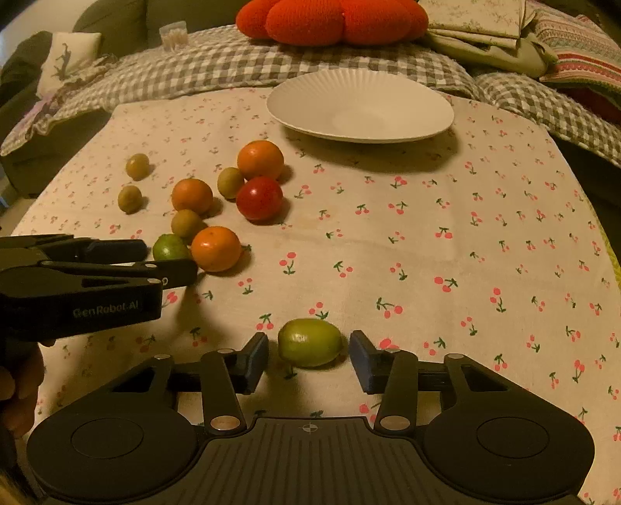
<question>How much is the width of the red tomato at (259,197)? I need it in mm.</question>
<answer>Approx. 36 millimeters.</answer>
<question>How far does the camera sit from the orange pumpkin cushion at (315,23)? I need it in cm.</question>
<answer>Approx. 31.5 centimeters.</answer>
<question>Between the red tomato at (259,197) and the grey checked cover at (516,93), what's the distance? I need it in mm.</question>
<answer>Approx. 448 millimeters.</answer>
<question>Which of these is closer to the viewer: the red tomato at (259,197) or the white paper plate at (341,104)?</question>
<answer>The red tomato.</answer>
